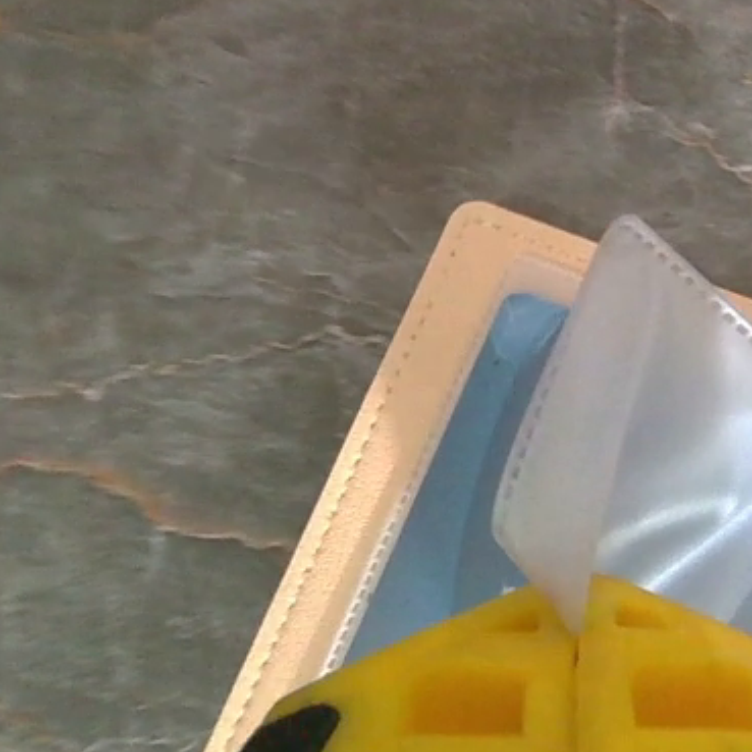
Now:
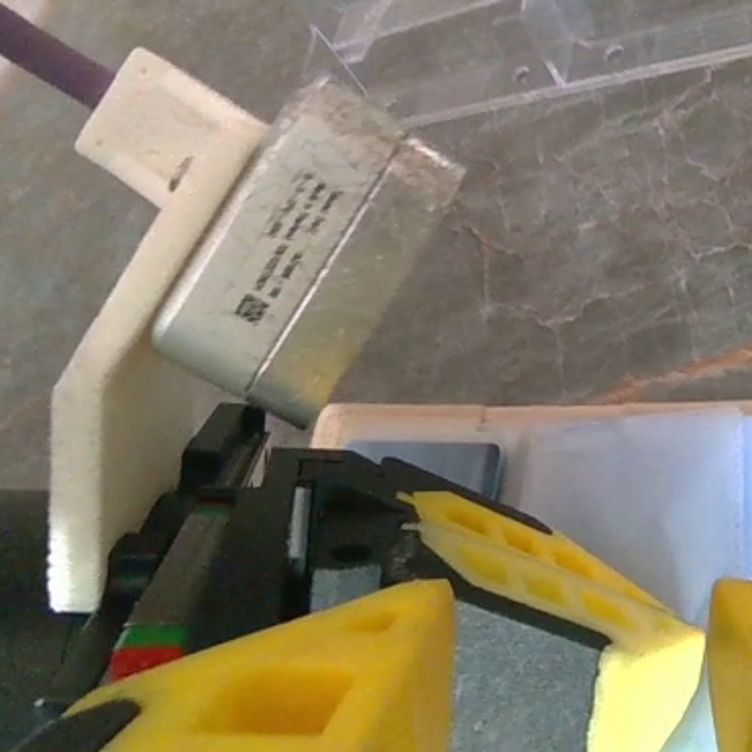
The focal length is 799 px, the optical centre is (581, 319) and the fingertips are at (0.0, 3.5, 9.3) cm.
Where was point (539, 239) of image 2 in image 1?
[732, 9]
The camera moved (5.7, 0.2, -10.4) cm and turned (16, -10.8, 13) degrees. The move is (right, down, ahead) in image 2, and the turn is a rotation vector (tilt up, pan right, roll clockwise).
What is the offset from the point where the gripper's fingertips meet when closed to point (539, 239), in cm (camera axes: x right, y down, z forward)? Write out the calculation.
Same point in image 1: (732, 9)
Lens distortion: small
Corrected for the turn = (732, 9) rotated by (-16, 10.8, -13) degrees = (829, 195)
Parallax in x = 829 - 539 = 290 px
Pixels from centre = 829 - 581 = 248 px
Depth = (focal length × move right - pixels from centre × move ahead) / parallax = (799 × 5.7 - 248 × (-10.4)) / 290 = (4554.3 - (-2579.2)) / 290 = 7133.5 / 290 = 24.6 cm
Right of the camera = (x - centre x) × depth / focal length = (539 - 581) × 24.6 / 799 = -1.3 cm
Down from the camera = (y - centre y) × depth / focal length = (239 - 319) × 24.6 / 799 = -2.5 cm
Offset = (right, down, depth) - fingertips = (-1.3, -2.5, 24.6) - (0.0, 3.5, 9.3) = (-1.3, -6.0, 15.3) cm
Between the fingers? no
